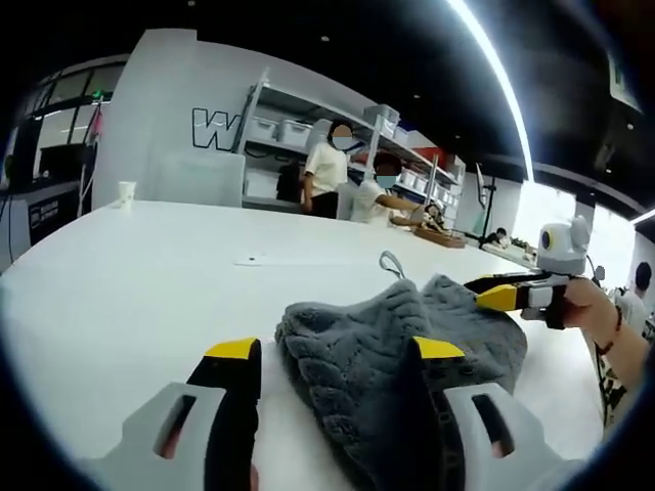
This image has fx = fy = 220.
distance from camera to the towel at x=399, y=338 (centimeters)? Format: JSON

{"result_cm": 12.9}

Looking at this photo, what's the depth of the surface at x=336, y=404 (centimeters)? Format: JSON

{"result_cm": 8.2}

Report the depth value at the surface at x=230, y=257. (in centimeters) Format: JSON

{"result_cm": 33.0}

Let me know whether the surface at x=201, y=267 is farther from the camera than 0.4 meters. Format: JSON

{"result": false}

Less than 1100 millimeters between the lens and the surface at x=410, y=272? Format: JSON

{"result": true}

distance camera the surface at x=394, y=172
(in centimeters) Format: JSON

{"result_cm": 158.4}

